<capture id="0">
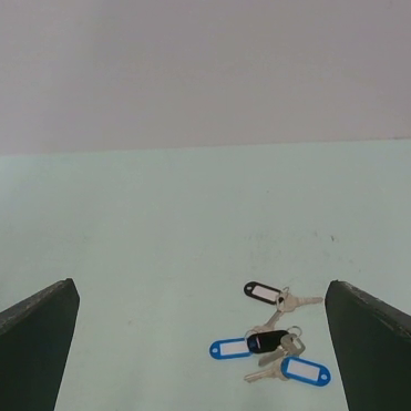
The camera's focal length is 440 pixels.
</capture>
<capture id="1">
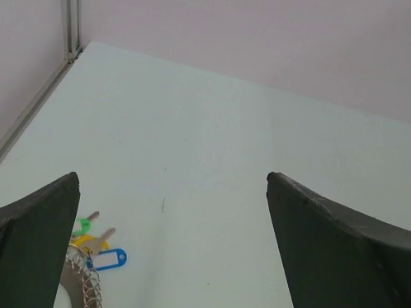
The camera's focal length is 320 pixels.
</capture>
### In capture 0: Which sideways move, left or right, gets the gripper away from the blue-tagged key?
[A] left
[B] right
A

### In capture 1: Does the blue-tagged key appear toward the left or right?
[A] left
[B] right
A

